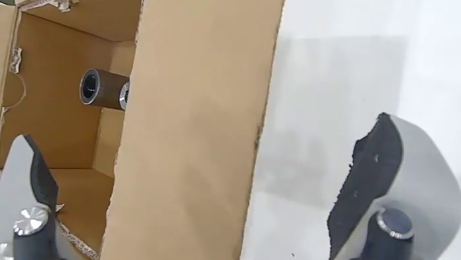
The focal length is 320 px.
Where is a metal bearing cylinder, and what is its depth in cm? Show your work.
Location: (102, 87)
Edges: (101, 107), (107, 71)
Apparent span = √((107 − 101)² + (107 − 71)²) = 36 px
True span ≈ 4.9 cm
Depth = focal length × true span ÷ apparent span = 320 × 4.9 ÷ 36 = 43.6 cm
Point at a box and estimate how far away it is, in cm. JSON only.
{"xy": [155, 180], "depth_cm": 19.1}
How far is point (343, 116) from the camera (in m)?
0.28
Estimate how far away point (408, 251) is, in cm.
6.7
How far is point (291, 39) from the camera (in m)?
0.33
